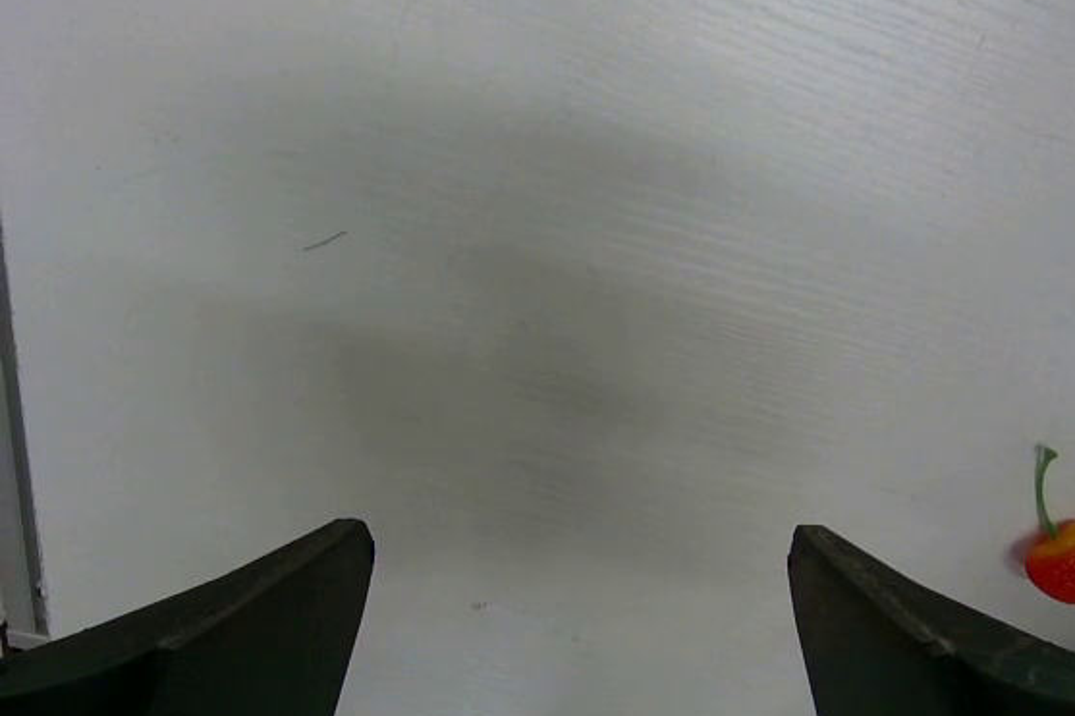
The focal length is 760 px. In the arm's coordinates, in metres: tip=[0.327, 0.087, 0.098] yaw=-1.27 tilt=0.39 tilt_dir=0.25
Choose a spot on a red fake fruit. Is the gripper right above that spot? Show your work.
Red fake fruit: at (1066, 562)
Where the gripper would land: (581, 368)
Gap right in the picture ≈ 0.157 m
Gap up in the picture ≈ -0.063 m
Picture right, in the arm's axes = (cos(yaw), sin(yaw)) = (cos(-1.27), sin(-1.27)) = (0.296, -0.955)
Picture up, in the arm's axes = (-sin(yaw), cos(yaw)) = (0.955, 0.296)
Move = gap right × picture right + gap up × picture up = 0.157 × (0.296, -0.955) + (-0.063) × (0.955, 0.296) = (-0.014, -0.169) m
Target = tip + move = (0.327, 0.087) + (-0.014, -0.169) = (0.313, -0.082) m
Length of the move = √((-0.014)² + (-0.169)²) = 0.170 m
Lined up (within 0.02 m)? 0.170 ≥ 0.02, so no
